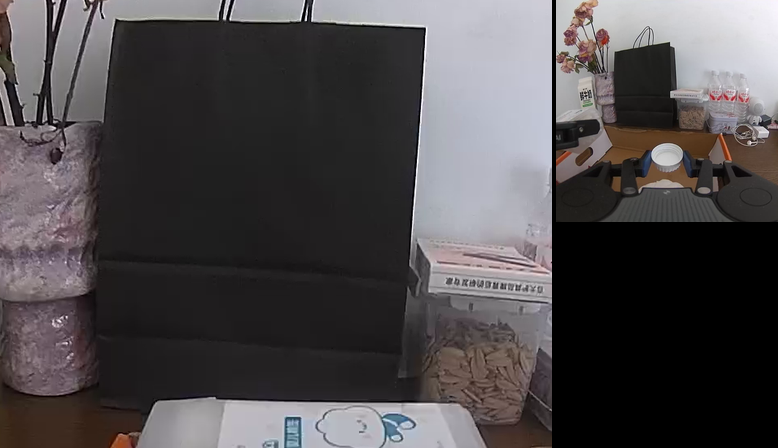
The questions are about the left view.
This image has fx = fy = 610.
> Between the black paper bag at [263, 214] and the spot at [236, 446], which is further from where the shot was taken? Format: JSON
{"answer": "black paper bag at [263, 214]"}
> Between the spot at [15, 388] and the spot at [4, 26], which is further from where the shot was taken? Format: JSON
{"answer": "spot at [15, 388]"}
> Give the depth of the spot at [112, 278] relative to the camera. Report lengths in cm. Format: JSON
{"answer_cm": 49.3}
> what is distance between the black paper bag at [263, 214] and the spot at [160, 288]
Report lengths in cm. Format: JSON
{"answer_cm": 10.4}
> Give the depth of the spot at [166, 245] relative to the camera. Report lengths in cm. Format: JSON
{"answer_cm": 48.8}
